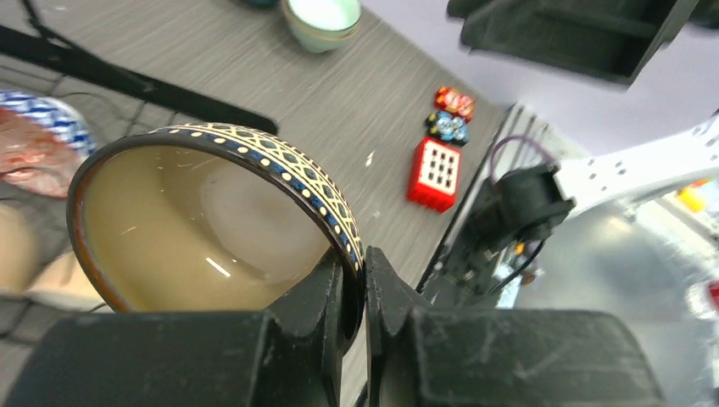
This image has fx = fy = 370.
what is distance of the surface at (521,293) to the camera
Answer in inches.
21.2
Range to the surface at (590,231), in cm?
64.7
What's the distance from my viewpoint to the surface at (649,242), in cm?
69.3
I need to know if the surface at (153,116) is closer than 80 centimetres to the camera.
Yes.
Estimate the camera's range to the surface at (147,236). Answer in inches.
6.4
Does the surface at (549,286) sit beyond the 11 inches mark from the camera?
Yes.
